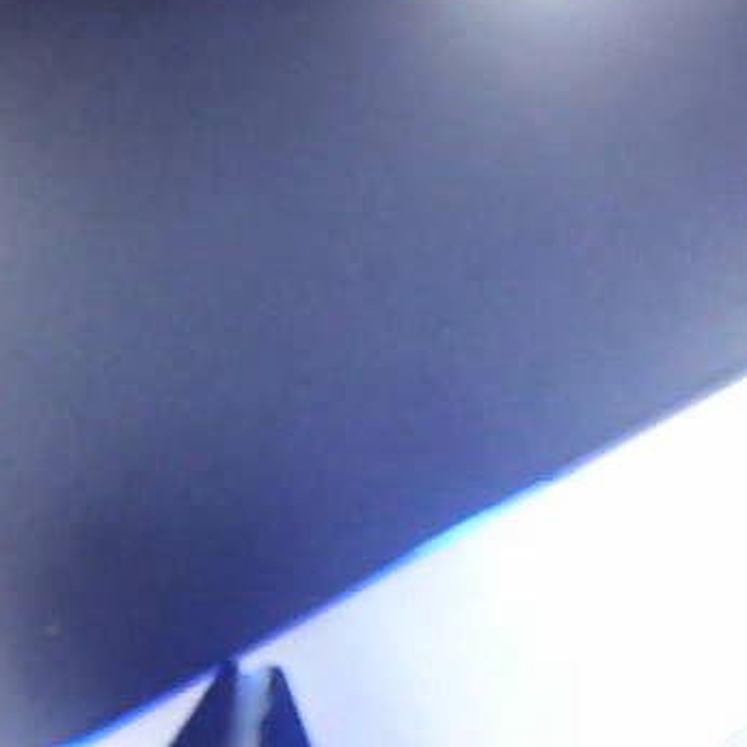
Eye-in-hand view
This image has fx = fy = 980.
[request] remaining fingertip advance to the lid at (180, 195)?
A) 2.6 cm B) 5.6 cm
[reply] B
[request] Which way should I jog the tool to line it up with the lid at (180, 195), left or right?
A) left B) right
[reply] A
